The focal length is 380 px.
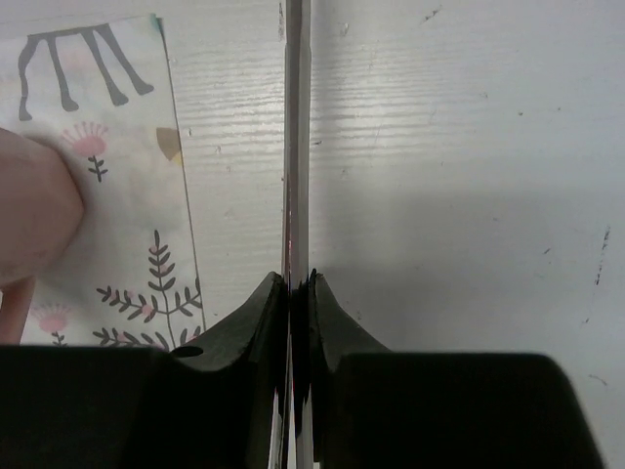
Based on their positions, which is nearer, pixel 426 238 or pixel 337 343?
pixel 337 343

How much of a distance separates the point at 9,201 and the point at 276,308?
0.386 feet

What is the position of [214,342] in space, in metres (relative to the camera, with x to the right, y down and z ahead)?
(-0.021, 0.022, 0.082)

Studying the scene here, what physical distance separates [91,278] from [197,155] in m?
0.090

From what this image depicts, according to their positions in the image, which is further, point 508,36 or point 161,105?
point 161,105

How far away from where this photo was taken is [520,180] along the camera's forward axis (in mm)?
163

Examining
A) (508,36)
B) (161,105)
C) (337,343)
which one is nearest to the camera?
(337,343)

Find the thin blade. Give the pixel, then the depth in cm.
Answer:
[296,147], 17.5 cm

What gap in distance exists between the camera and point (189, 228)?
189 millimetres

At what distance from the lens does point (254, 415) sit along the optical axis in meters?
0.077

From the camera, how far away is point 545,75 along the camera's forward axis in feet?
0.509

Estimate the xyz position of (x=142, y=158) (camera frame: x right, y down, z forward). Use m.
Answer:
(-0.084, -0.040, 0.186)

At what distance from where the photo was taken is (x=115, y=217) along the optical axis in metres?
0.194

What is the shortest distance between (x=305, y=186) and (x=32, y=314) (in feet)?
0.560

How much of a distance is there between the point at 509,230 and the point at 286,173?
10.3 centimetres

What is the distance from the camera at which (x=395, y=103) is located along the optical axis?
16.5cm

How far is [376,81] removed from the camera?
16.5cm

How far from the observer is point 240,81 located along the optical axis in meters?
0.173
